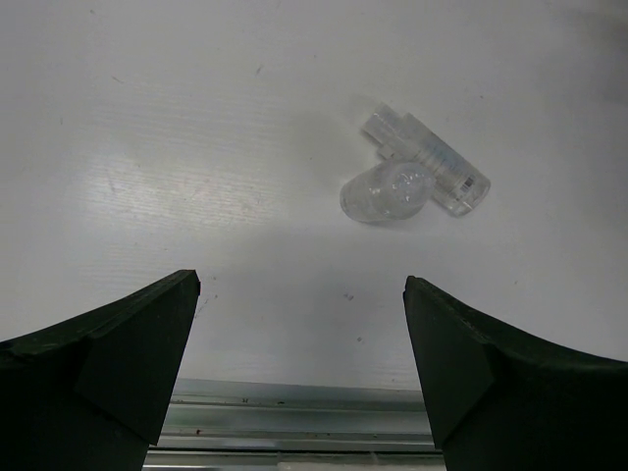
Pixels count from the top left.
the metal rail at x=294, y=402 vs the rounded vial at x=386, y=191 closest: rounded vial
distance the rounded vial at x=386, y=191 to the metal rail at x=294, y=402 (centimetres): 22.1
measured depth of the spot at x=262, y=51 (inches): 12.9
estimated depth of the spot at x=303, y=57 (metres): 0.332
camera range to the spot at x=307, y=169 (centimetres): 33.5
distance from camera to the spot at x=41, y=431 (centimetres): 6.5
